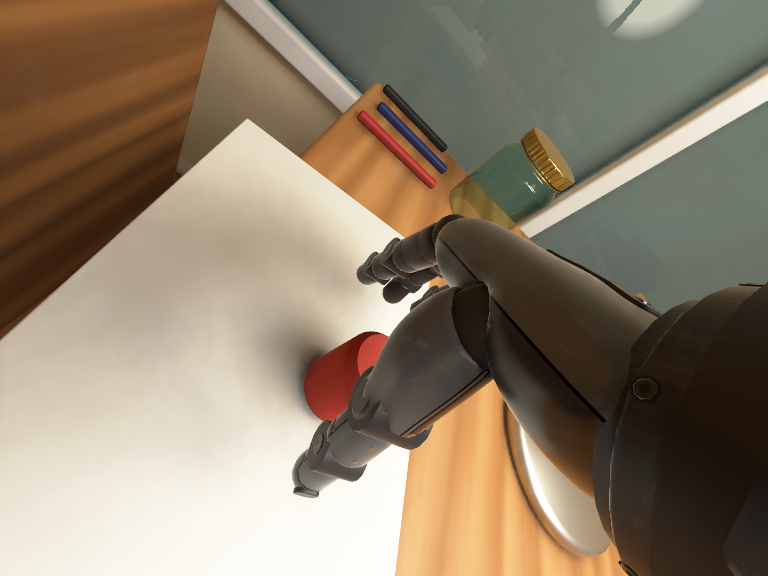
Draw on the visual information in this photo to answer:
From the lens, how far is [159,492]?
13.8 cm

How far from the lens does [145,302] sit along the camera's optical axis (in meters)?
0.165

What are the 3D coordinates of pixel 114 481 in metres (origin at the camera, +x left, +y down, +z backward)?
(0.111, 0.080, -0.131)

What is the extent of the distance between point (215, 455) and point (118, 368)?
2.39 inches

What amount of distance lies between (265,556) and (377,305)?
0.170m

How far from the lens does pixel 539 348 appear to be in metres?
0.063

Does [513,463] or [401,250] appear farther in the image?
[513,463]

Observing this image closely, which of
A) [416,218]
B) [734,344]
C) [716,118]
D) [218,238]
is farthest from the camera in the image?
[716,118]

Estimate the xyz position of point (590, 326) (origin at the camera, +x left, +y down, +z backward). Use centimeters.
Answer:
(-3.9, 0.7, -6.0)

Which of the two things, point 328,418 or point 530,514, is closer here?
point 328,418

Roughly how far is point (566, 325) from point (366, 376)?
0.234 ft

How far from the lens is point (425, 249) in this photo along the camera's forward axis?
145 mm

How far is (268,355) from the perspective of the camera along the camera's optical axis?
193 millimetres

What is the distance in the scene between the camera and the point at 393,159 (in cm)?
40.1

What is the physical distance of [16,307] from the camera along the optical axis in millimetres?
288

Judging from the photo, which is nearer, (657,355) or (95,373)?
(657,355)

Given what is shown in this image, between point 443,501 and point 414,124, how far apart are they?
0.480m

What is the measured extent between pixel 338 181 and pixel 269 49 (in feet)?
1.946

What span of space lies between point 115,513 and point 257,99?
0.869 m

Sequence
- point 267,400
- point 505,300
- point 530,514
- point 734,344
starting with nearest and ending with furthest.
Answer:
point 734,344, point 505,300, point 267,400, point 530,514

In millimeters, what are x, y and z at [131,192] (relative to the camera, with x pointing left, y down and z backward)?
(260, -98, -327)

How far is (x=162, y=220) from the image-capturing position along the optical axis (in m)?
0.188

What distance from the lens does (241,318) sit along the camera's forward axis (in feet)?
0.631
